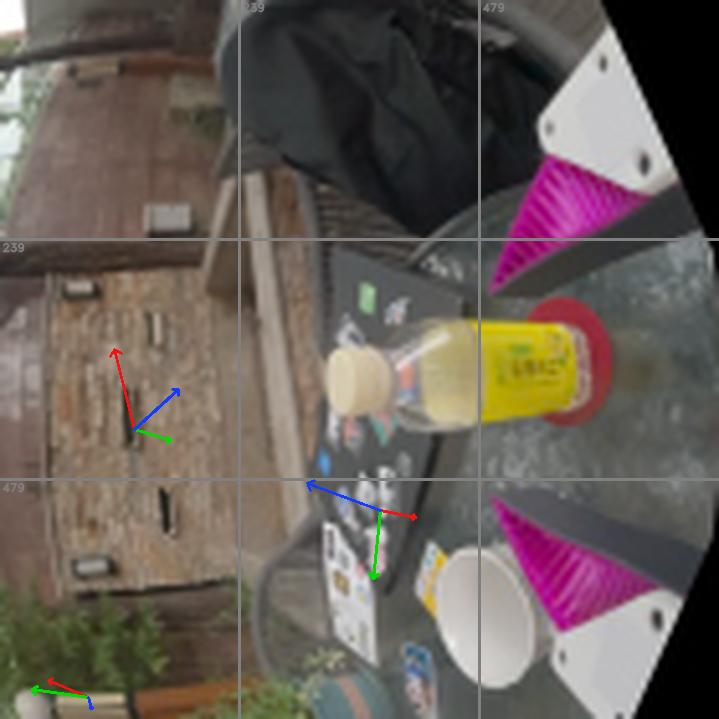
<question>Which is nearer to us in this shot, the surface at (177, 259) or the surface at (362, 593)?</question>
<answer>The surface at (362, 593), by the look of it.</answer>
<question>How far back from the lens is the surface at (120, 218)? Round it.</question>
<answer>The depth is 11 ft.</answer>
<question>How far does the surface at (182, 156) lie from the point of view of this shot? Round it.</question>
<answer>Maybe 12 ft.</answer>
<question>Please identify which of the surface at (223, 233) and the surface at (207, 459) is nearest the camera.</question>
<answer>the surface at (223, 233)</answer>
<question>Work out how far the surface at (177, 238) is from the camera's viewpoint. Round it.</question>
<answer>It's roughly 11 ft from the lens.</answer>
